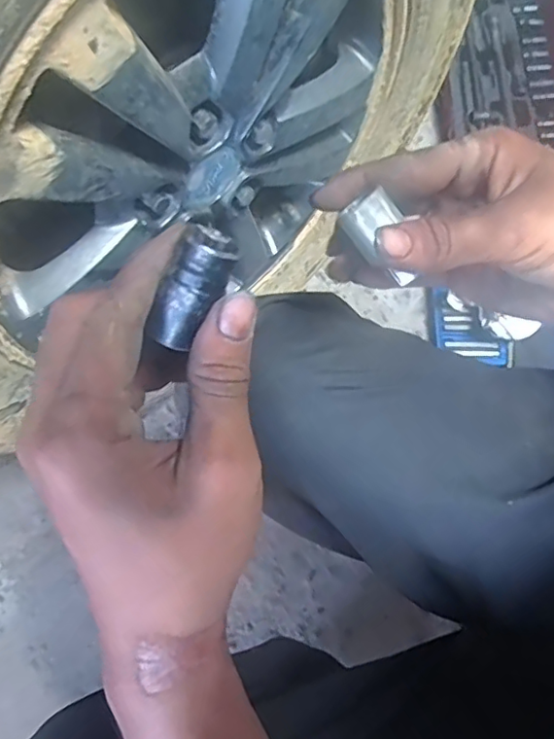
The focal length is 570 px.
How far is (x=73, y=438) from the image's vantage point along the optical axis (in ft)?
0.58

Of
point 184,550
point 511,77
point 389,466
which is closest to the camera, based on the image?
point 184,550

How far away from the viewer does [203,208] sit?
0.51m

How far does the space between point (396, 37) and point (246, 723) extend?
0.53m

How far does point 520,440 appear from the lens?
29.2cm

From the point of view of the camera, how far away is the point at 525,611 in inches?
12.58

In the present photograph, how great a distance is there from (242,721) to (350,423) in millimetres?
129

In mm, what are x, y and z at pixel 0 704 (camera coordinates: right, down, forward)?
(-340, 412, 706)

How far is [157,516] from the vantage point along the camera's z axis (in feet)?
0.59

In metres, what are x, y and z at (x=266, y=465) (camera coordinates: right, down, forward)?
(-0.005, 0.044, 0.266)

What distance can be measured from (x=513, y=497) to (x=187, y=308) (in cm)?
18.4

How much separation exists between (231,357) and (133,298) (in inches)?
1.49

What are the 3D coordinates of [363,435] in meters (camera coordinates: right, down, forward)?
(0.041, 0.031, 0.270)

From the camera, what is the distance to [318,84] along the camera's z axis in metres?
0.51

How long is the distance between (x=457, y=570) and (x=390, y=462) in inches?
3.08

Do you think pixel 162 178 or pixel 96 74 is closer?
pixel 96 74

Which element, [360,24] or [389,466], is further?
[360,24]

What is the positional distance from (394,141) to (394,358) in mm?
424

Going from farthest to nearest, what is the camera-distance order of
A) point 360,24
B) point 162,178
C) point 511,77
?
point 511,77 → point 360,24 → point 162,178

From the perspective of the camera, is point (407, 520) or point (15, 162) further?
point (15, 162)

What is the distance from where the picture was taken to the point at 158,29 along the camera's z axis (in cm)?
40.5

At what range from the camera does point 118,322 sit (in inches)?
7.31

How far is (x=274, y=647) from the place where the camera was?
16.22 inches
